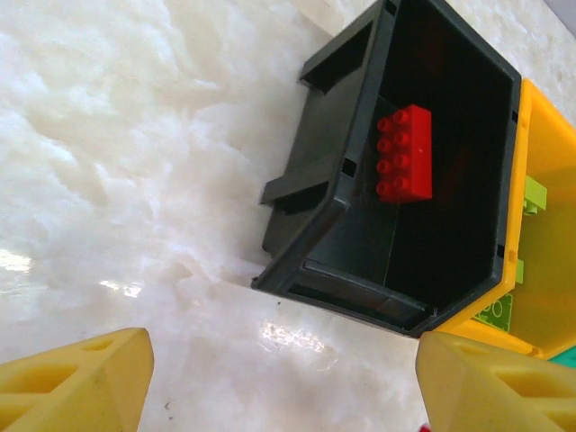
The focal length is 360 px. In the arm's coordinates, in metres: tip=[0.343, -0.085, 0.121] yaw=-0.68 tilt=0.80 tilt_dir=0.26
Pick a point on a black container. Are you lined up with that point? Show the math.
Black container: pixel (325, 180)
Going straight down, the gripper lands at: (176, 313)
Gap right in the picture ≈ 0.040 m
Gap up in the picture ≈ 0.060 m
Picture right, in the arm's axes = (cos(yaw), sin(yaw)) = (cos(-0.68), sin(-0.68)) = (0.778, -0.629)
Picture up, in the arm's axes = (-sin(yaw), cos(yaw)) = (0.629, 0.778)
Move = gap right * picture right + gap up * picture up = 0.040 * (0.778, -0.629) + 0.060 * (0.629, 0.778) = (0.069, 0.022) m
New position = tip + move = (0.343, -0.085) + (0.069, 0.022) = (0.412, -0.063) m
Distance to move = sqrt(0.069^2 + 0.022^2) = 0.072 m
Lined up (within 0.02 m)? 0.072 >= 0.02, so no
